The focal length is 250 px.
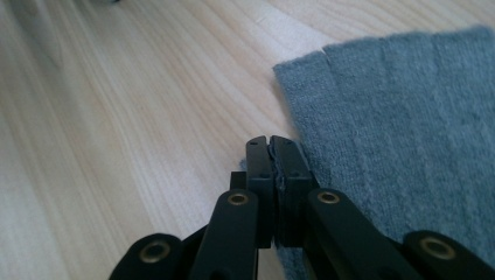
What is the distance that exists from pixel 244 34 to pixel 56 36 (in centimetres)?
11.6

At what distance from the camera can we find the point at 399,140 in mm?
90

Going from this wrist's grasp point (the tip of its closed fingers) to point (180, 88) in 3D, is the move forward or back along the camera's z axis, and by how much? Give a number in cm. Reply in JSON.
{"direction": "forward", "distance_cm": 1.9}

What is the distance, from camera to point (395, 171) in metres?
0.09

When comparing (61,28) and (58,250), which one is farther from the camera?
(61,28)

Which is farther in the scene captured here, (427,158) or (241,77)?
(241,77)

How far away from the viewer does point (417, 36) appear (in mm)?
118

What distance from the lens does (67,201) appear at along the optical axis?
127mm

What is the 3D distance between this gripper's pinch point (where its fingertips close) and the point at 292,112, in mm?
23

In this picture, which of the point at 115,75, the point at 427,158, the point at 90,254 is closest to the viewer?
the point at 427,158

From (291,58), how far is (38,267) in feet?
0.52

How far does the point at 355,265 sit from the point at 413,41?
114 mm

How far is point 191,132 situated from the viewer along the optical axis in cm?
12.5

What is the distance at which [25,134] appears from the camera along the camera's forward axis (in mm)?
139

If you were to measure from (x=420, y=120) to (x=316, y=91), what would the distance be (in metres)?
0.04

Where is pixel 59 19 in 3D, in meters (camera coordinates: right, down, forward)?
(-0.114, -0.075, 0.154)

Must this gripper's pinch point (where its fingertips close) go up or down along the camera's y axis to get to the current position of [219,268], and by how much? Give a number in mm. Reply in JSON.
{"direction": "down", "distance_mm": 17}

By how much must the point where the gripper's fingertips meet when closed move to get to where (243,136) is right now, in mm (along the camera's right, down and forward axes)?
(-10, -11, 8)

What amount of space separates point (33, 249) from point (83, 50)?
0.356ft

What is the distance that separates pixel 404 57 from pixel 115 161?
0.15 meters

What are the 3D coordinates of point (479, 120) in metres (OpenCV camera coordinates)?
(0.098, -0.008, 0.106)

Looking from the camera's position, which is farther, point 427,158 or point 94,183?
point 94,183

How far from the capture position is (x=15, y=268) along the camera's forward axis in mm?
123

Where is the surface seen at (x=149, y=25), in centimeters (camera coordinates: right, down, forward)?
(-5.5, -6.6, 14.3)

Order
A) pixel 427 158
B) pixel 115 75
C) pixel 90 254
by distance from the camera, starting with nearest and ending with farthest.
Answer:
pixel 427 158, pixel 90 254, pixel 115 75

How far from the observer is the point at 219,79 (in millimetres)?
129

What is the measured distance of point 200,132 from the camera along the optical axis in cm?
12.4
